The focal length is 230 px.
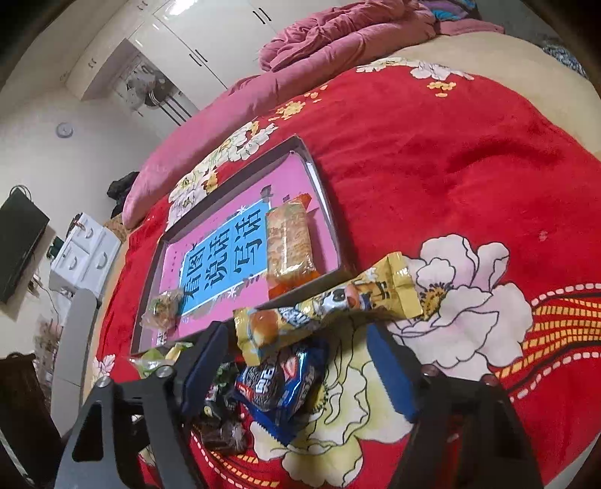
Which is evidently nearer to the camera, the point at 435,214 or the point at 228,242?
the point at 435,214

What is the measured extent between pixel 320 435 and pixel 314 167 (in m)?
0.22

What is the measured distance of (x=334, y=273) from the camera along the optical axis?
0.451ft

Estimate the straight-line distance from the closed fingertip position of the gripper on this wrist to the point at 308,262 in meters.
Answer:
0.05

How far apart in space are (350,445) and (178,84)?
293.0cm

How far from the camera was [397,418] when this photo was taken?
0.09 m

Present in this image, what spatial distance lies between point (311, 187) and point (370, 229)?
9.6 centimetres

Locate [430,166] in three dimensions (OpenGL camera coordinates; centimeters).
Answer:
(11.8, 8.6, -16.9)

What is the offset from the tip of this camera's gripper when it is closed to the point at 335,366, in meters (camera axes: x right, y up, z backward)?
(0.022, -0.028, -0.004)

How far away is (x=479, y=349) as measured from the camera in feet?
0.28

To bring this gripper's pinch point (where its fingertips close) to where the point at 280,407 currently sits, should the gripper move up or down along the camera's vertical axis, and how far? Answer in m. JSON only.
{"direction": "down", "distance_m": 0.047}

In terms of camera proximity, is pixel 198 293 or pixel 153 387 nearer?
pixel 153 387

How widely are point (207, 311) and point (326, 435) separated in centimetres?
17.7

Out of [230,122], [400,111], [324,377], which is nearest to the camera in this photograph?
[324,377]

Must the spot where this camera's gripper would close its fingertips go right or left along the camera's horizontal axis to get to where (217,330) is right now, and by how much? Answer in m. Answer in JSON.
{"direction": "left", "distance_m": 0.039}

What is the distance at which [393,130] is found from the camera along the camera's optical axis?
20.5cm

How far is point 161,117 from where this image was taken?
2369 mm

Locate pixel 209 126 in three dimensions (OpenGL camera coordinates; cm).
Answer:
(-26.1, 40.3, -55.8)

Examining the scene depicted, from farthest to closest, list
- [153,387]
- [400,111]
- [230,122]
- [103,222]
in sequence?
[103,222] > [230,122] > [400,111] > [153,387]

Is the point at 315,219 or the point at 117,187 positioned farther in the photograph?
the point at 117,187

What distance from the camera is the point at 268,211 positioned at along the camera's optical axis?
0.26 metres

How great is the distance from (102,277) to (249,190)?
152.8 centimetres

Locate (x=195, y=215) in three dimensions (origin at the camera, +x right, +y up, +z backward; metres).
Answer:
(-0.171, 0.080, -0.353)

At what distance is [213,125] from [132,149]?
8.727ft

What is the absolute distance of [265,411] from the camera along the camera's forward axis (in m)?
0.12

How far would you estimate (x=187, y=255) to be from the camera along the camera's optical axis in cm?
33.2

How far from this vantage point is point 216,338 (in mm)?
97
